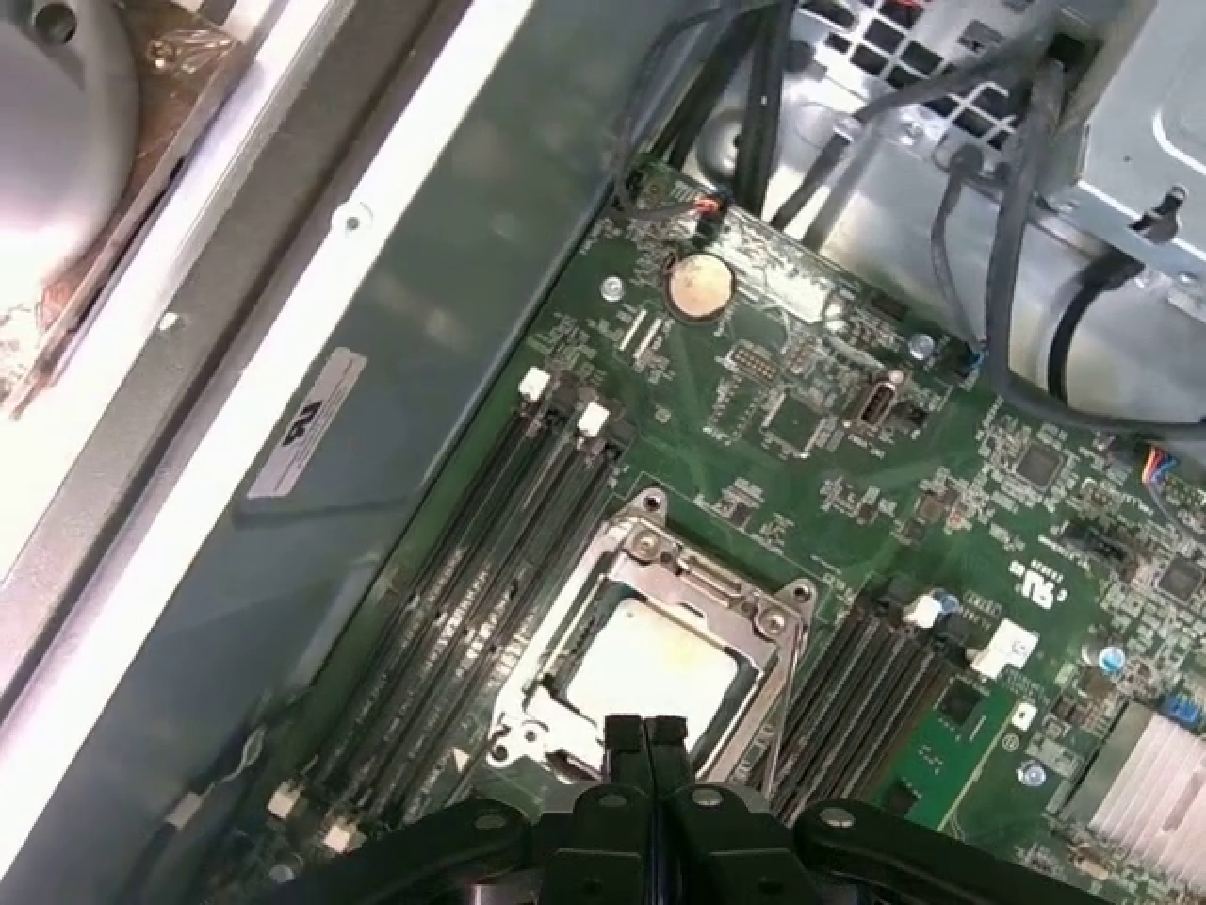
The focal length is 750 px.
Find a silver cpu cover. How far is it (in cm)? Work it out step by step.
Location: (651, 630)
Opposite edges: (550, 612), (759, 733)
Span in the image = √((759 − 550)² + (733 − 612)²) = 241 px
Real span ≈ 7.6 cm
Distance = focal length × real span / span in the image = 750 × 7.6 / 241 = 23.7 cm
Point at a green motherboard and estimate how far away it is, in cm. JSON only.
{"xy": [982, 551], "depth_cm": 23.8}
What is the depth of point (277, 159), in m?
0.091
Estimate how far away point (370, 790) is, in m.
0.235
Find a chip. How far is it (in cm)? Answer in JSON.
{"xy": [1041, 462], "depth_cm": 23.7}
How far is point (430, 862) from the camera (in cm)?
9.8
